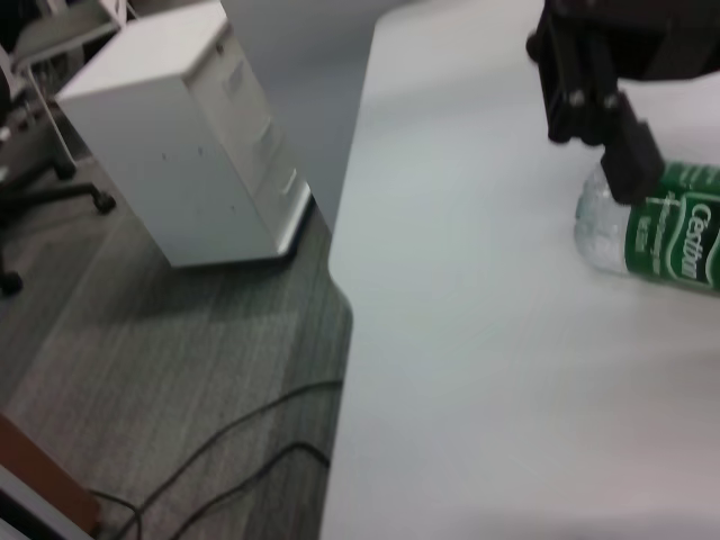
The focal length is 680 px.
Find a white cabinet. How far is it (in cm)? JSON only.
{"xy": [192, 147], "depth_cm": 149.4}
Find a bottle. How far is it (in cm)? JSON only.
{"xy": [664, 231], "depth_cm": 31.3}
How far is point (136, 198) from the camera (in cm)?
166.1
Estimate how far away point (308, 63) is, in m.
0.799
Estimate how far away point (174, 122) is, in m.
1.450
